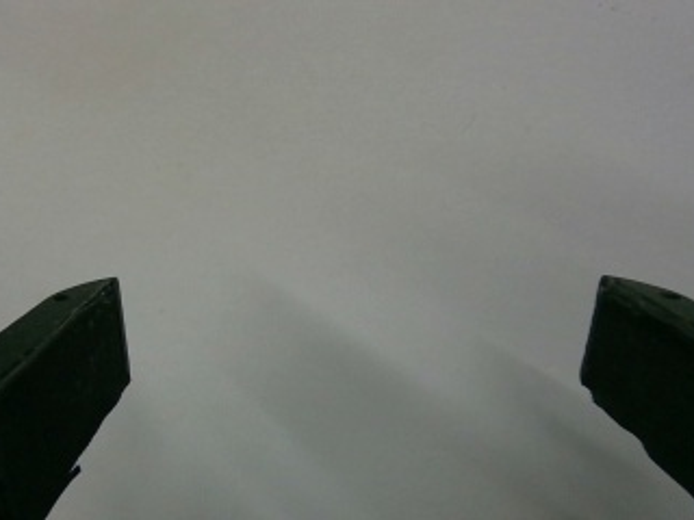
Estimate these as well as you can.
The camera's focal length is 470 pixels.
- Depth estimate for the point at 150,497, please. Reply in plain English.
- It's roughly 0.111 meters from the lens.
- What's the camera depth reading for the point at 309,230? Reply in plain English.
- Close to 0.149 meters.
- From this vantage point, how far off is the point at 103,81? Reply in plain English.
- About 0.205 meters.
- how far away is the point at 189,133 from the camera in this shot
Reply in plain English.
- That's 0.180 meters.
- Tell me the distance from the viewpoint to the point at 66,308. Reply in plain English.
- It's roughly 0.068 meters from the lens.
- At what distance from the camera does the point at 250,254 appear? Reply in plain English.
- Roughly 0.146 meters from the viewpoint.
